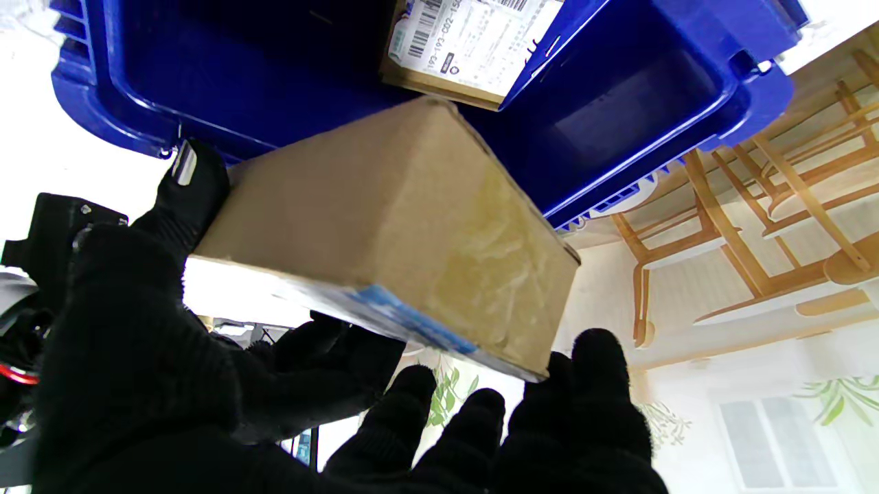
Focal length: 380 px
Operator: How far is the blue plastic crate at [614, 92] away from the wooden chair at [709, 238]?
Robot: about 46.3 cm
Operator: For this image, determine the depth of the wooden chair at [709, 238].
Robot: about 58.5 cm
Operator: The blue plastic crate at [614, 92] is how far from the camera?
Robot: about 25.1 cm
